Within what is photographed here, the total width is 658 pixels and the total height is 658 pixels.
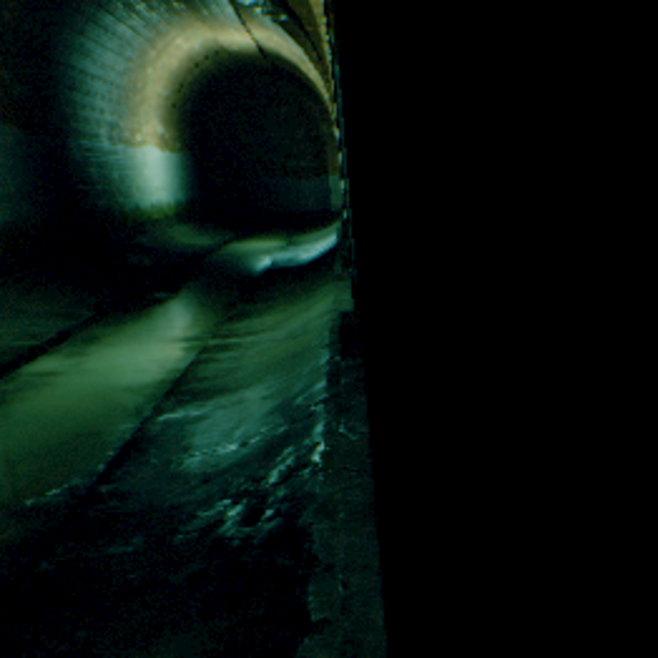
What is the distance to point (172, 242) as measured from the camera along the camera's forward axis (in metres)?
20.8

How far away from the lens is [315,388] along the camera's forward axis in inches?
203

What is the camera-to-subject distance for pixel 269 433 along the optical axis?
186 inches

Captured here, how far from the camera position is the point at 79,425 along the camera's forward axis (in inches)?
248

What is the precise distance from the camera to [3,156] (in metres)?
13.1

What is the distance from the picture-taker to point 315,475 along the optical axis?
11.3 ft

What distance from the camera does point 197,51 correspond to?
935 inches

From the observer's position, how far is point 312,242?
21.0 m

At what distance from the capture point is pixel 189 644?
256 centimetres
